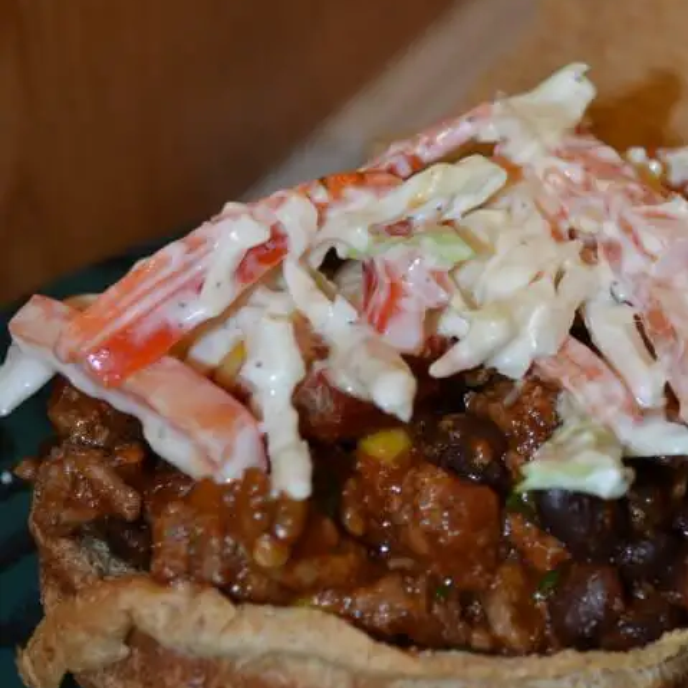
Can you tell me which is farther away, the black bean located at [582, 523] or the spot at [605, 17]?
spot at [605, 17]
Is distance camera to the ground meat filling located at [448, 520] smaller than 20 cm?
Nope.
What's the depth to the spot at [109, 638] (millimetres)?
317
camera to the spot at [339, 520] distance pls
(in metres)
0.319
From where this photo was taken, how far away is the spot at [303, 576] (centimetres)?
31.2
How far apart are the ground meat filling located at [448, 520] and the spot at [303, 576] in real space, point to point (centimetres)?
2.1
